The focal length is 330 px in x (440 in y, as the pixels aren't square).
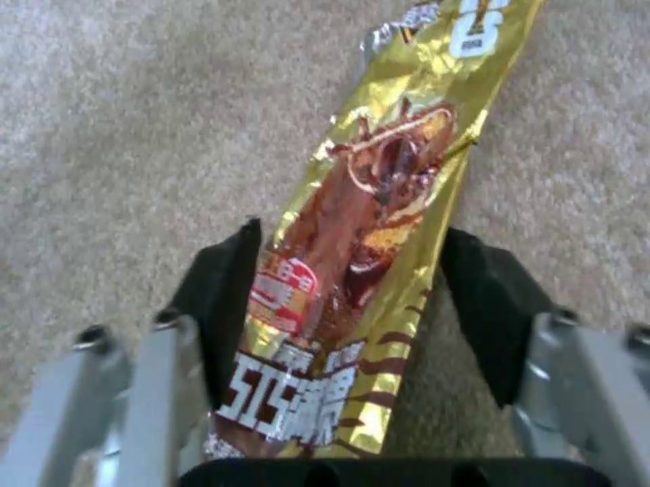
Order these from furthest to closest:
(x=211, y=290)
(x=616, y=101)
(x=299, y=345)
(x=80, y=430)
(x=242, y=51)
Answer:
(x=242, y=51) > (x=616, y=101) > (x=299, y=345) > (x=211, y=290) > (x=80, y=430)

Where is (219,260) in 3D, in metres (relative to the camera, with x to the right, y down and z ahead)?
(-0.031, 0.003, 0.097)

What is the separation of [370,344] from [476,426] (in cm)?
4.1

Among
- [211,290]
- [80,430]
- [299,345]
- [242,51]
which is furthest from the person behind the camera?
[242,51]

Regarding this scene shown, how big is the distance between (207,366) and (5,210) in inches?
5.96

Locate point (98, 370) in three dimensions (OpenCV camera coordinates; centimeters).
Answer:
(-4.6, 1.9, 6.7)

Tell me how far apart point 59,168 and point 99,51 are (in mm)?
70

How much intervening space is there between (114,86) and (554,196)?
22.4 centimetres

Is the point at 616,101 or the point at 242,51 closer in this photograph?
the point at 616,101

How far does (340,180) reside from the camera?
4.89 inches

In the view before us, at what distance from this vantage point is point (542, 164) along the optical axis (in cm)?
13.3

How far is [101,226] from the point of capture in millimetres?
148

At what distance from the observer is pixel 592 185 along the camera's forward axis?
0.416 feet

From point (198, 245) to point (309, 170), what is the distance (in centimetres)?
5.2

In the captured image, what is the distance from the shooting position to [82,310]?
0.132 meters

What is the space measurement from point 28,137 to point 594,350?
251 millimetres

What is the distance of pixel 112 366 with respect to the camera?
71 millimetres

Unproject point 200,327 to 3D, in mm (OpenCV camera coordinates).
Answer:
(-30, 15, 79)

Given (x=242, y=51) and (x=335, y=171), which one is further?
(x=242, y=51)

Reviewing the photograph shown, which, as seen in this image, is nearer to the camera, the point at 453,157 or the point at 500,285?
the point at 500,285

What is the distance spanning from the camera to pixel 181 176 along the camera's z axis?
0.154m

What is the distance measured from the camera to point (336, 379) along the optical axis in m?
0.101

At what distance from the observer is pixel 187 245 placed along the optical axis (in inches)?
5.45
